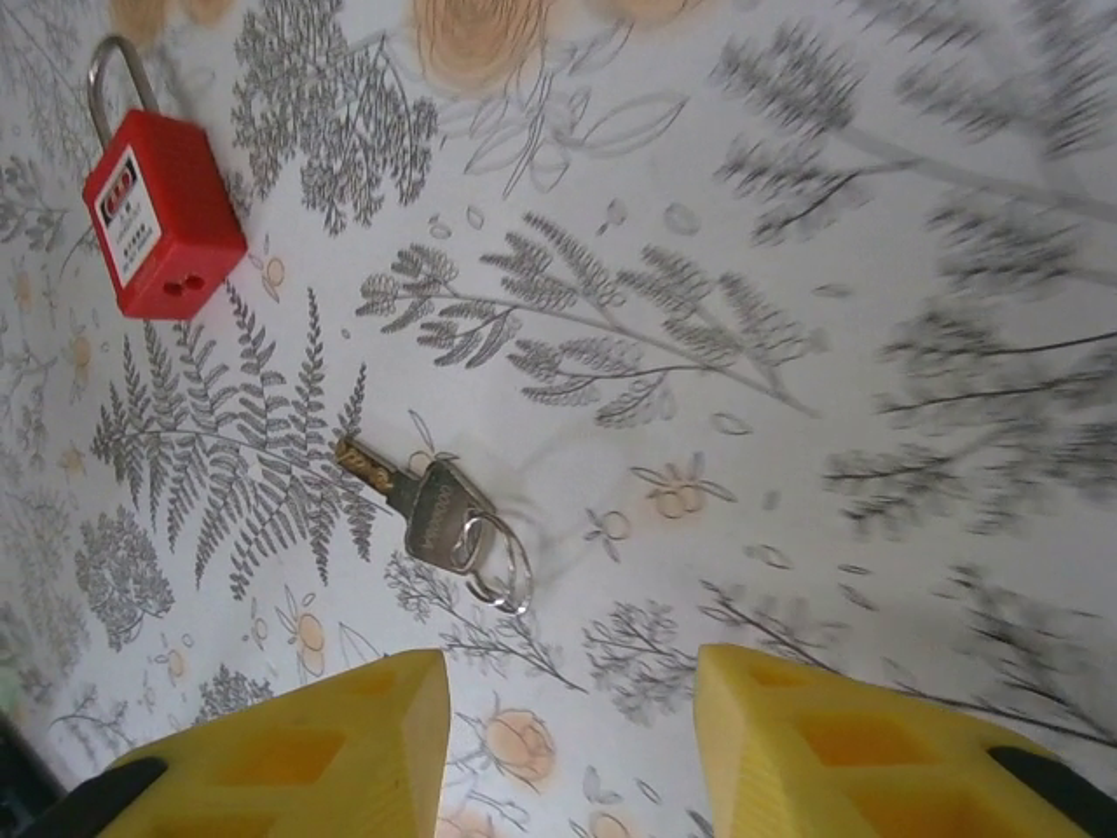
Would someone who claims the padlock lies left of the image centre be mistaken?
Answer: no
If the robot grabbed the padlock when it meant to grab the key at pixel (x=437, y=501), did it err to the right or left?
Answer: left
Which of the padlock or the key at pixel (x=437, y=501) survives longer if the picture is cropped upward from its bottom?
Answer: the padlock
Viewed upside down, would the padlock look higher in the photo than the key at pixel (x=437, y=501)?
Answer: no
